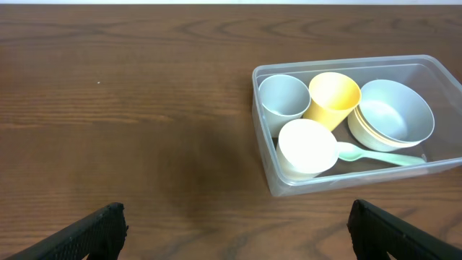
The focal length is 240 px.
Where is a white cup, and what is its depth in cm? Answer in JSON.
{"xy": [307, 150], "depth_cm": 29.3}
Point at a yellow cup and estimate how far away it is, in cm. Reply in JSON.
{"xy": [334, 89], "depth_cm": 37.2}
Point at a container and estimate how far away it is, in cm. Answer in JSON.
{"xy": [416, 71], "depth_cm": 39.5}
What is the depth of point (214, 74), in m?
0.470
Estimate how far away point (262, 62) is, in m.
0.497
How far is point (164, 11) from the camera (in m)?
0.565
